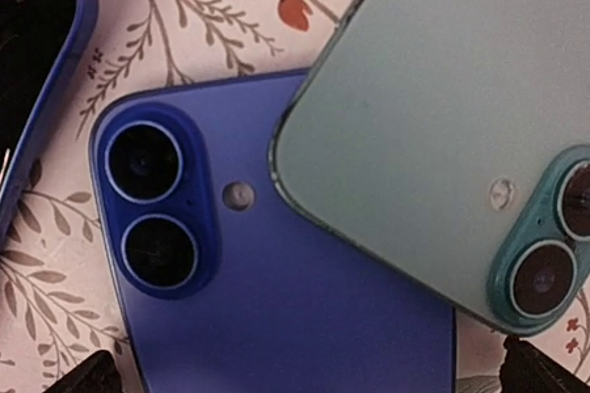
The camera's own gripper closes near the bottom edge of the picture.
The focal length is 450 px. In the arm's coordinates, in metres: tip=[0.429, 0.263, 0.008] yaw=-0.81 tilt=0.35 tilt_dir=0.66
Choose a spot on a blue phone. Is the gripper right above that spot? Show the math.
Blue phone: at (287, 351)
Spot straight below the gripper: (311, 378)
Gap right in the image ≈ -0.005 m
Gap up in the image ≈ 0.010 m
Image right, in the arm's axes = (cos(yaw), sin(yaw)) = (cos(-0.81), sin(-0.81)) = (0.689, -0.724)
Image up, in the arm's axes = (-sin(yaw), cos(yaw)) = (0.724, 0.689)
Move = gap right · image right + gap up · image up = -0.005 · (0.689, -0.724) + 0.010 · (0.724, 0.689) = (0.004, 0.011) m
Goal = tip + move = (0.429, 0.263) + (0.004, 0.011) = (0.433, 0.274) m
Length of the move = √(0.004² + 0.011²) = 0.012 m
Lined up (within 0.02 m)? 0.012 < 0.02, so yes
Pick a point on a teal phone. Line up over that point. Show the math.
Teal phone: at (468, 131)
Spot straight below the gripper: (311, 378)
Gap right in the image ≈ 0.028 m
Gap up in the image ≈ 0.056 m
Image right, in the arm's axes = (cos(yaw), sin(yaw)) = (cos(-0.81), sin(-0.81)) = (0.689, -0.724)
Image up, in the arm's axes = (-sin(yaw), cos(yaw)) = (0.724, 0.689)
Move = gap right · image right + gap up · image up = 0.028 · (0.689, -0.724) + 0.056 · (0.724, 0.689) = (0.060, 0.018) m
Goal = tip + move = (0.429, 0.263) + (0.060, 0.018) = (0.489, 0.281) m
Length of the move = √(0.060² + 0.018²) = 0.063 m
Lined up to begin with (within 0.02 m)? 0.063 ≥ 0.02, so no
